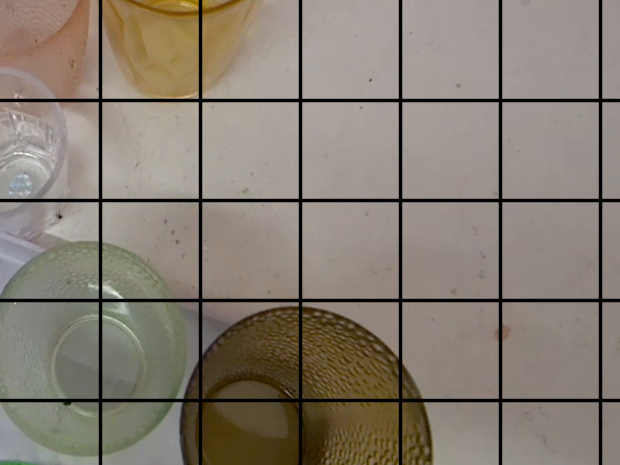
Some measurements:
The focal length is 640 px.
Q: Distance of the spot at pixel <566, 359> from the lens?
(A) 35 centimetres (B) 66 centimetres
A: (A) 35 centimetres
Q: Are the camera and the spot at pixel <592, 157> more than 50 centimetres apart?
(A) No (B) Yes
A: (A) No
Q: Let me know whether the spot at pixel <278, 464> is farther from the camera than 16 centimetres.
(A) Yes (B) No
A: (A) Yes
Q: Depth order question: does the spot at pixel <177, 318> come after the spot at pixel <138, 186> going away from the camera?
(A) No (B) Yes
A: (A) No
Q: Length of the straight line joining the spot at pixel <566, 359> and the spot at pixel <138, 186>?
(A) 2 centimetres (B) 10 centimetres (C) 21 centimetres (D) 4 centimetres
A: (C) 21 centimetres
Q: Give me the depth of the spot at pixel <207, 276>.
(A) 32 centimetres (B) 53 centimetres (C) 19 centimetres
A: (A) 32 centimetres
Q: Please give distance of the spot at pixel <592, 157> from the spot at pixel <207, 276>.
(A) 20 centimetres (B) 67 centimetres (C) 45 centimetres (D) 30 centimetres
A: (A) 20 centimetres
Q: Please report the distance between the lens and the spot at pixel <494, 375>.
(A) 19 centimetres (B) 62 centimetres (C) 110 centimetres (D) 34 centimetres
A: (D) 34 centimetres
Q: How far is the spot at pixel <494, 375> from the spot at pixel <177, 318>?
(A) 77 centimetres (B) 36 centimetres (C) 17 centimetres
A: (C) 17 centimetres
